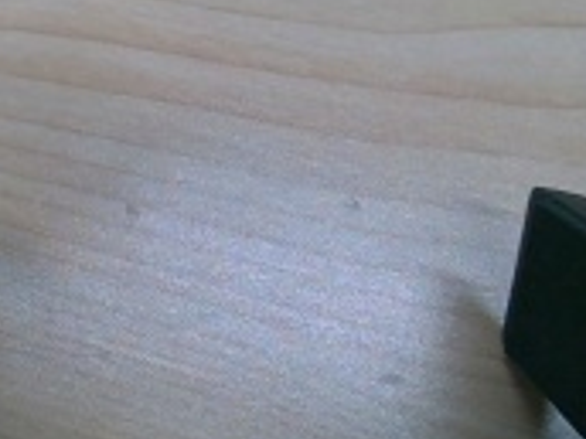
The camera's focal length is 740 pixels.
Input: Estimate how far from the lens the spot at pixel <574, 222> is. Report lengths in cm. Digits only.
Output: 8.5
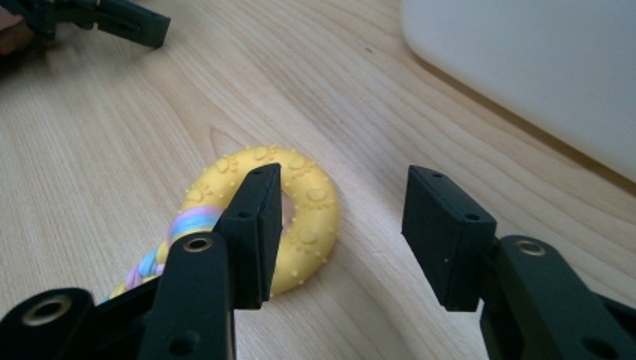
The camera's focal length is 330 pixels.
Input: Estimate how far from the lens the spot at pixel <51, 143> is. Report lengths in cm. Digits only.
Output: 19.9
